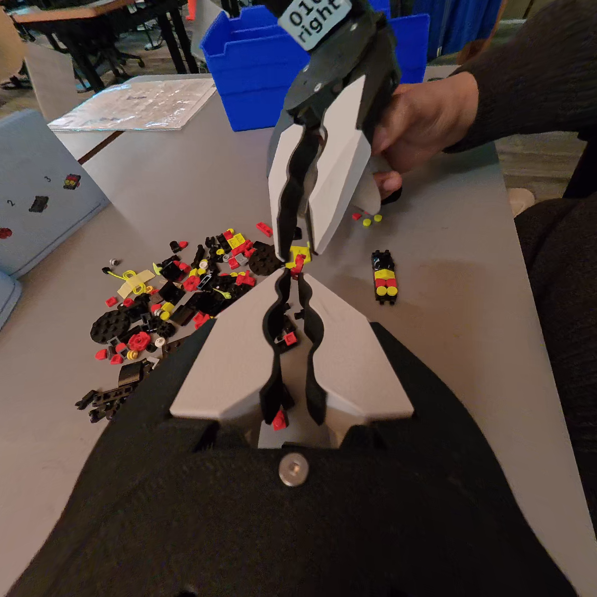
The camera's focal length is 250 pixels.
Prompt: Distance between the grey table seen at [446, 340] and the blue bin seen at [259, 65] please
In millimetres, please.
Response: about 398 mm

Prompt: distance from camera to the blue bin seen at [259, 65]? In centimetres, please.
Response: about 32.7 cm

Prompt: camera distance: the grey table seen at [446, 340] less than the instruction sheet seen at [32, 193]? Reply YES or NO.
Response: YES

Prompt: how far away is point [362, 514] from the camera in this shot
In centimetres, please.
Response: about 4.4 cm

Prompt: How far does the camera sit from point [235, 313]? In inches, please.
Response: about 3.9 in

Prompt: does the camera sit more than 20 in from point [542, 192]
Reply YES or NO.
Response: YES

